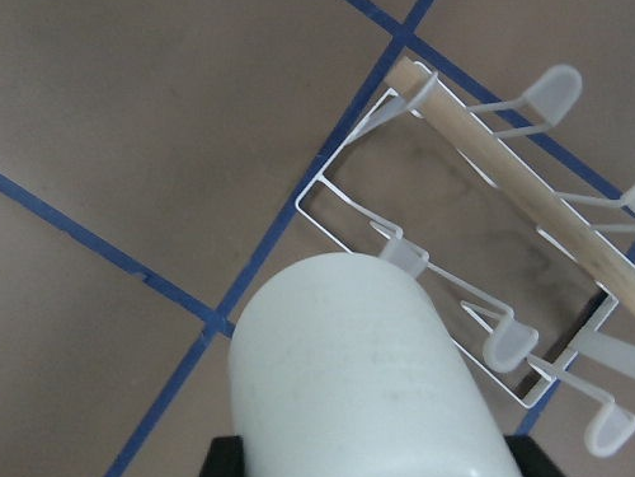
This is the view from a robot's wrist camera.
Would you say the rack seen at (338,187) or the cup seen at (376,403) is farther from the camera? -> the rack
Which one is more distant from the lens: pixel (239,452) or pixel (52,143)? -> pixel (52,143)
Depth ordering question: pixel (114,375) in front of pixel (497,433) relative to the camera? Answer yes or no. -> no
